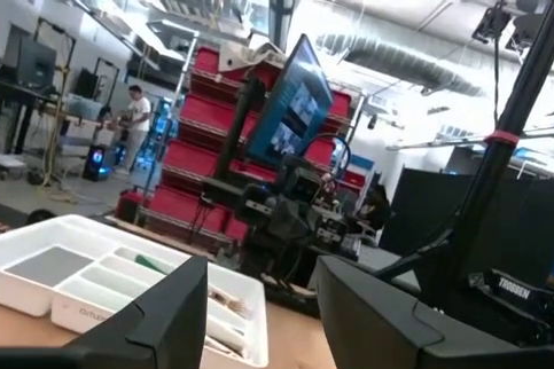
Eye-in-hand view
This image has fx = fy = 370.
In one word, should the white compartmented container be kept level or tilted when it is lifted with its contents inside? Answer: Level
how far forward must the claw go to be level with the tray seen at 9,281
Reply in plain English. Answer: The tray seen at 9,281 is 26.8 centimetres ahead.
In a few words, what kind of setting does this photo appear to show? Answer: An indoor workshop or laboratory
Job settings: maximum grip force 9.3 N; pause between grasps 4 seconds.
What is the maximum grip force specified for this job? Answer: 9.3 N
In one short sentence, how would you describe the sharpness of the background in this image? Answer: The background appears soft and somewhat blurry.
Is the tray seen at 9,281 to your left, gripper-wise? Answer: Yes.
